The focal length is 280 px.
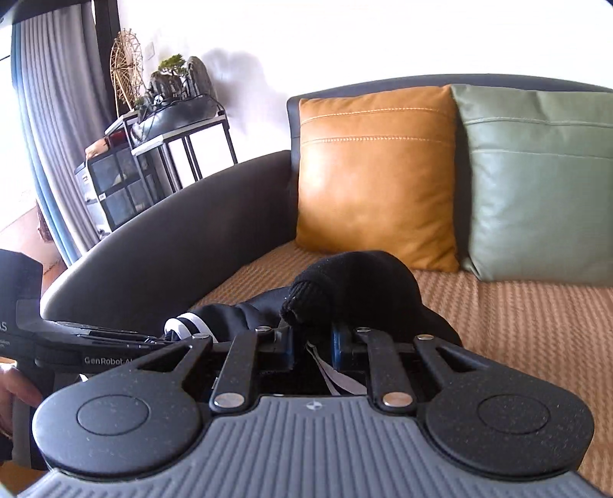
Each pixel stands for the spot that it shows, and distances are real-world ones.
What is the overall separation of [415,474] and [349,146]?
63.4 centimetres

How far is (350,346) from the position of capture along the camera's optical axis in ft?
0.29

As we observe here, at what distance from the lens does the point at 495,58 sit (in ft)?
1.58

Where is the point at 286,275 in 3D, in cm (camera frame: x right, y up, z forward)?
(-6.3, -8.0, 67.5)

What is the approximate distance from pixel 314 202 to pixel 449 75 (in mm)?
499

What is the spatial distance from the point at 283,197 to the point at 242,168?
0.16 metres

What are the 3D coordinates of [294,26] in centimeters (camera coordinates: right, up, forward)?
(-5.9, 70.4, 72.1)

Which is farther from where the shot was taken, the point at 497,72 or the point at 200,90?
the point at 200,90

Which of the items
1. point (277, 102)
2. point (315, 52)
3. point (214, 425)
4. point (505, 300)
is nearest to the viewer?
point (214, 425)

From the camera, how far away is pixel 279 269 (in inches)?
27.93

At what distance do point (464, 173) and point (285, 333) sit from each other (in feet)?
1.93

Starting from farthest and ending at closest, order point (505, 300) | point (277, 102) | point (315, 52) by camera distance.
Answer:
1. point (277, 102)
2. point (315, 52)
3. point (505, 300)

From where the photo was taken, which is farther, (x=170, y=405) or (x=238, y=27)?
(x=238, y=27)

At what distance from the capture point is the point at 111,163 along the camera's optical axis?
1.15 meters

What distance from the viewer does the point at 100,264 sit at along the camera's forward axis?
48.9cm

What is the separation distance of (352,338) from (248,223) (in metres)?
0.73

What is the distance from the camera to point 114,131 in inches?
43.85

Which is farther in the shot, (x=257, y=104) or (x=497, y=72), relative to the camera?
(x=257, y=104)

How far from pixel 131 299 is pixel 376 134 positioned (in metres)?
0.65

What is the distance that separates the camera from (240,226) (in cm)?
77.1

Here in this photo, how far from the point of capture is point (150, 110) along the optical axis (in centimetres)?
91.1

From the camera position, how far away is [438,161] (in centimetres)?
52.6

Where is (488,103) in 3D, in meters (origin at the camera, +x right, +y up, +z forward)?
(0.352, 0.279, 0.436)
